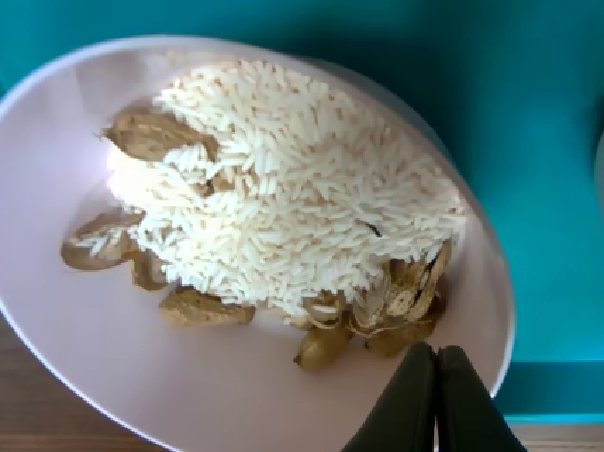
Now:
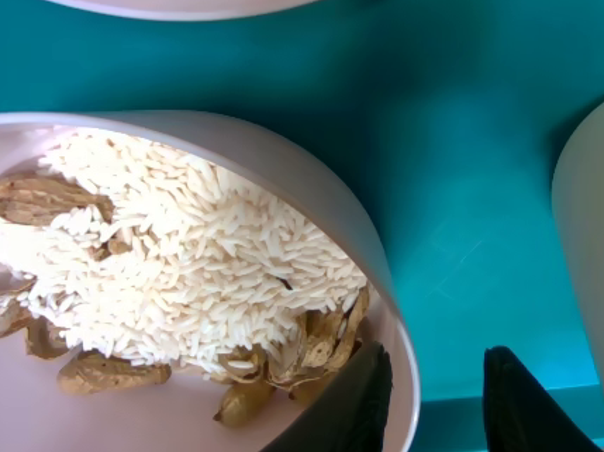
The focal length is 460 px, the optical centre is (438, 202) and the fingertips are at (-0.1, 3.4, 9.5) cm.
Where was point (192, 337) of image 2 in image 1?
[281, 278]
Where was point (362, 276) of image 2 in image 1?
[446, 228]
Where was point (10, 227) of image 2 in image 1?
[126, 162]
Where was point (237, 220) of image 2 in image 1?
[333, 163]
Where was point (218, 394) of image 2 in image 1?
[297, 339]
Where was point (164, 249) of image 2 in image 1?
[262, 189]
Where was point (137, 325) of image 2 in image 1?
[232, 263]
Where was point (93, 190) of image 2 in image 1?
[200, 130]
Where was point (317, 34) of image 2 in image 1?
out of view
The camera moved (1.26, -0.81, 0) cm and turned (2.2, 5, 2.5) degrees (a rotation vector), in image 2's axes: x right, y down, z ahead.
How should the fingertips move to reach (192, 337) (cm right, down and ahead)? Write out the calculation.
In image 1: (281, 278)
Lens distortion: small
With the camera's turn undone = (281, 278) rotated by (-2.2, -5, -2.5) degrees = (237, 307)
Disparity in x = 237 - 192 = 45 px
Pixels from centre = 237 - 438 = -201 px
Depth = (focal length * move right - pixels from centre * move ahead) / disparity = (460 * 1.26 - (-201) * 0) / 45 = (579.6 - 0) / 45 = 579.6 / 45 = 12.9 cm
Right of the camera = (x - centre x) * depth / focal length = (192 - 438) * 12.9 / 460 = -6.9 cm
Down from the camera = (y - centre y) * depth / focal length = (337 - 202) * 12.9 / 460 = 3.8 cm
Offset = (right, down, depth) - fingertips = (-6.9, 3.8, 12.9) - (-0.1, 3.4, 9.5) = (-6.8, 0.4, 3.4) cm
Between the fingers? no
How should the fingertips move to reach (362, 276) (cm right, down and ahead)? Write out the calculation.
In image 1: (446, 228)
Lens distortion: small
With the camera's turn undone = (446, 228) rotated by (-2.2, -5, -2.5) degrees = (407, 246)
Disparity in x = 407 - 362 = 45 px
Pixels from centre = 407 - 438 = -31 px
Depth = (focal length * move right - pixels from centre * move ahead) / disparity = (460 * 1.26 - (-31) * 0) / 45 = (579.6 - 0) / 45 = 579.6 / 45 = 12.9 cm
Right of the camera = (x - centre x) * depth / focal length = (362 - 438) * 12.9 / 460 = -2.1 cm
Down from the camera = (y - centre y) * depth / focal length = (276 - 202) * 12.9 / 460 = 2.1 cm
Offset = (right, down, depth) - fingertips = (-2.1, 2.1, 12.9) - (-0.1, 3.4, 9.5) = (-2.0, -1.3, 3.4) cm
Between the fingers? no
